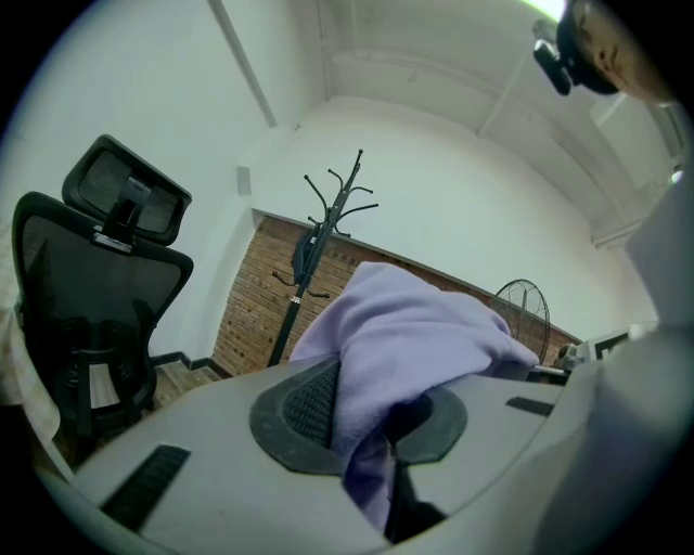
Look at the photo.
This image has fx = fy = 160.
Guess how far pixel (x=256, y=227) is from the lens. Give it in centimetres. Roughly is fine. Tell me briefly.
The z-distance from the camera to pixel (x=256, y=227) is 124 centimeters.
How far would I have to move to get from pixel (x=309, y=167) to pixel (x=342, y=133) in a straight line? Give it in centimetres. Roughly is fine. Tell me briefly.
The distance of pixel (x=309, y=167) from pixel (x=342, y=133) is about 48 centimeters.
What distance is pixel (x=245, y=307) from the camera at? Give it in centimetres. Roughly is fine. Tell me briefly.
In camera coordinates, pixel (x=245, y=307) has a depth of 114 centimeters.
